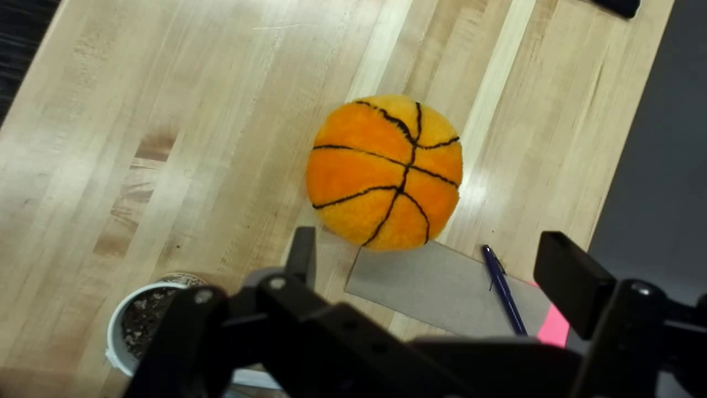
1. What's the camera depth reading for the spot at (x=414, y=151), in centimeters? Format: JSON
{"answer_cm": 31.5}
2. What's the camera depth reading for the spot at (x=567, y=205), in centimeters? Format: JSON
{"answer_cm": 46.0}
3. What's the camera depth reading for the spot at (x=228, y=238), in centimeters? Format: JSON
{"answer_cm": 38.3}
4. What's the camera depth reading for the spot at (x=210, y=311), in centimeters? Format: JSON
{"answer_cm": 9.9}
5. What's the camera depth reading for the spot at (x=233, y=53), in centimeters? Format: JSON
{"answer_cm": 38.3}
6. What's the camera depth reading for the spot at (x=530, y=182), in centimeters? Format: JSON
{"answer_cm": 45.1}
